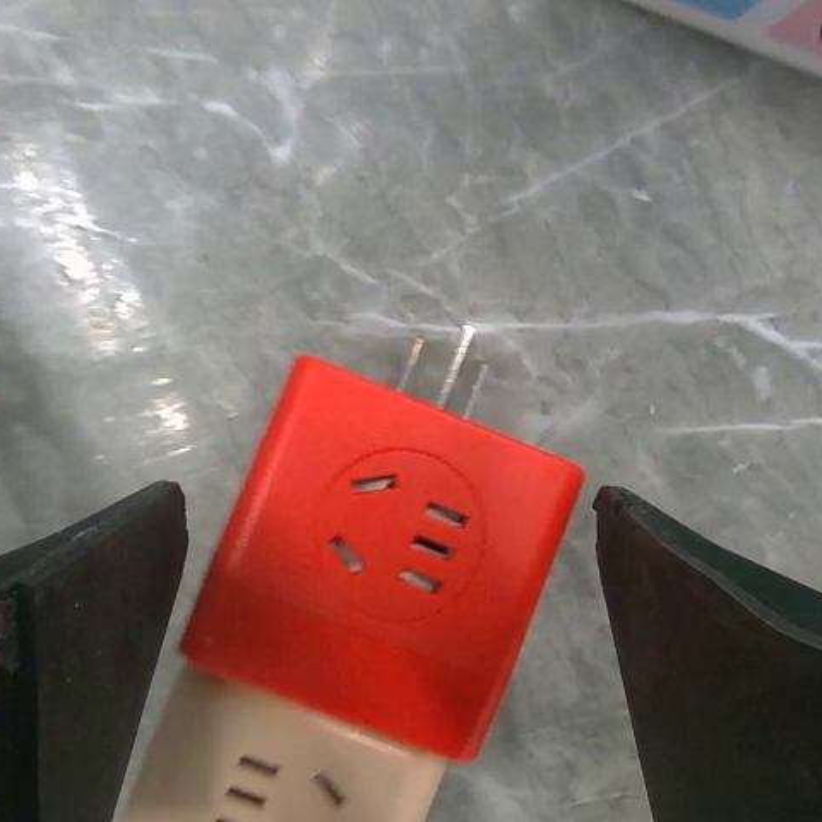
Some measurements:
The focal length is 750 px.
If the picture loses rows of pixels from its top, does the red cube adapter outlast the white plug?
no
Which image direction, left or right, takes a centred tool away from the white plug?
right
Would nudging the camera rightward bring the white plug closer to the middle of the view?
no
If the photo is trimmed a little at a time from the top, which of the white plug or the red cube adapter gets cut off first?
the red cube adapter
